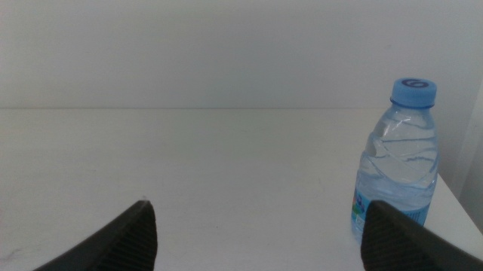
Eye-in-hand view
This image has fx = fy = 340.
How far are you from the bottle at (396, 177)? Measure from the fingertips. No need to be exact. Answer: 19 centimeters
